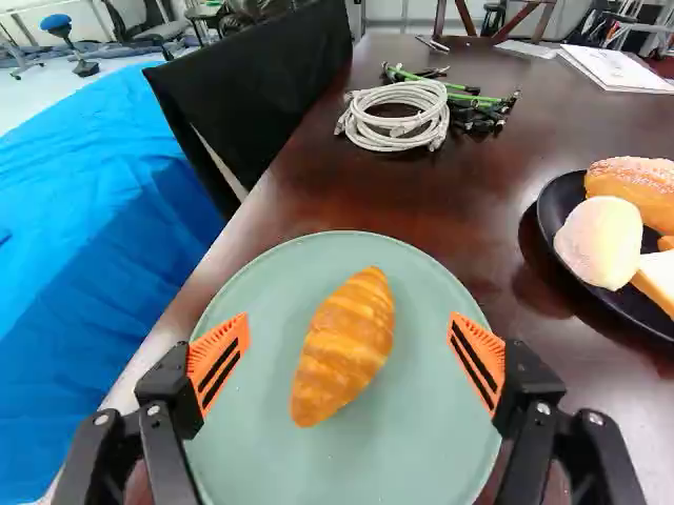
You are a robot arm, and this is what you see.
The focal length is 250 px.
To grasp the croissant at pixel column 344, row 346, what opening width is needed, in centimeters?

about 6.3 cm

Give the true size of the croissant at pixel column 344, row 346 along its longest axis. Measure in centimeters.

about 13.2 cm

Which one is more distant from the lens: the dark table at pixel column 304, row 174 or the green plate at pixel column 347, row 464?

the dark table

